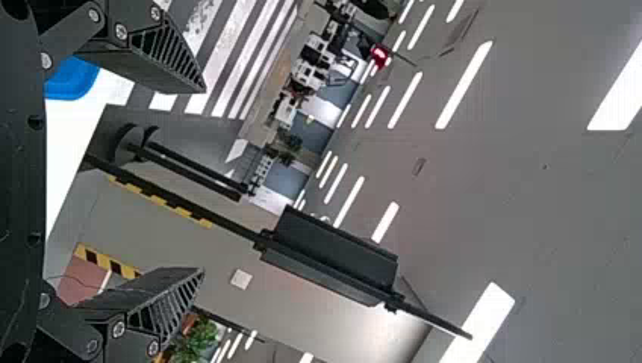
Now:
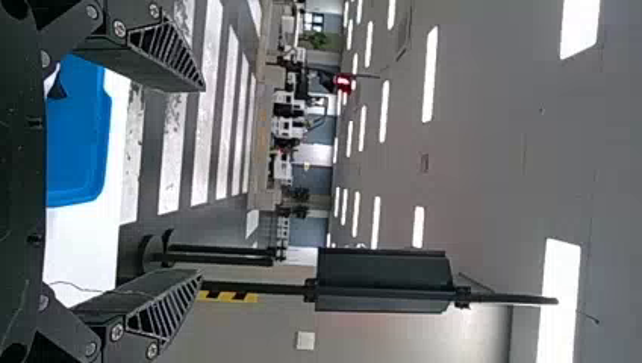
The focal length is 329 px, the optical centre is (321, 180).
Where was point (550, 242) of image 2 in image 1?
[492, 286]
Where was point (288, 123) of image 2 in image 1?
[310, 70]
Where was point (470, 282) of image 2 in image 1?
[408, 289]
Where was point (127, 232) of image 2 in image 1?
[112, 113]
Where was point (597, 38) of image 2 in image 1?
[628, 126]
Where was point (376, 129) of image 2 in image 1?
[390, 113]
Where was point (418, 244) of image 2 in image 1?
[377, 238]
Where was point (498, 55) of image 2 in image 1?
[534, 97]
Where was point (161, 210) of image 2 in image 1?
[153, 105]
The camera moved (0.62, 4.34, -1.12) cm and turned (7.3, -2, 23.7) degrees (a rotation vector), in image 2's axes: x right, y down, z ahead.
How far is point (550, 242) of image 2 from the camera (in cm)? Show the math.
Match in image 1: (492, 286)
Lens distortion: small
Without the rotation = (492, 286) rotated by (-7.3, 2, -23.7) degrees = (552, 249)
Disparity in y = 249 - 242 = 7 px, too small to triangulate
Estimated depth ~ 210.7 cm
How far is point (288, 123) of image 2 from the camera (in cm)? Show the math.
Match in image 1: (310, 70)
Lens distortion: small
Without the rotation = (310, 70) rotated by (-7.3, 2, -23.7) degrees = (288, 125)
Disparity in y = 125 - 123 = 2 px, too small to triangulate
Estimated depth ~ 932.8 cm
